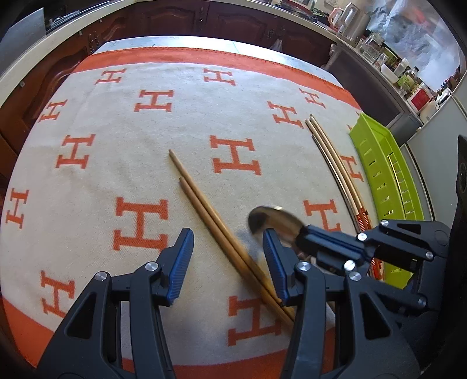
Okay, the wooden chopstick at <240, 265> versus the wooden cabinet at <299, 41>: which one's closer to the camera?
wooden chopstick
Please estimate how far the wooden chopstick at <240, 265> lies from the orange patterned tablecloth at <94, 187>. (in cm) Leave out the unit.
14.3
